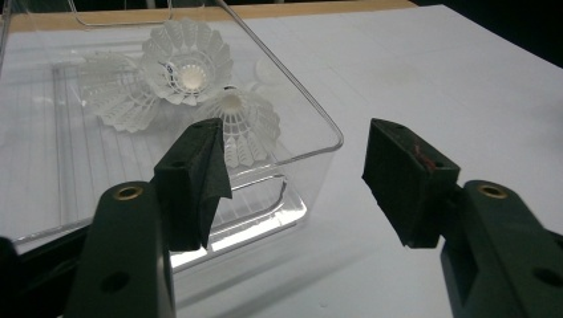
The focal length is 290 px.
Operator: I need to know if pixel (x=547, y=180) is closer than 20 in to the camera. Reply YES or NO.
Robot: YES
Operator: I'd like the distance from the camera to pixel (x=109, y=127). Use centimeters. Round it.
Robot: 24 cm
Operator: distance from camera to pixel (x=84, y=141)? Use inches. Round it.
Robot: 9 in
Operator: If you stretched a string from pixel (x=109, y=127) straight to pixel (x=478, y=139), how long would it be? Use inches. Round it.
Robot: 14 in
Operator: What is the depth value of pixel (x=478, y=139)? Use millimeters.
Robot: 308 mm
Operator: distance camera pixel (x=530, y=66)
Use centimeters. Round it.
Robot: 46 cm
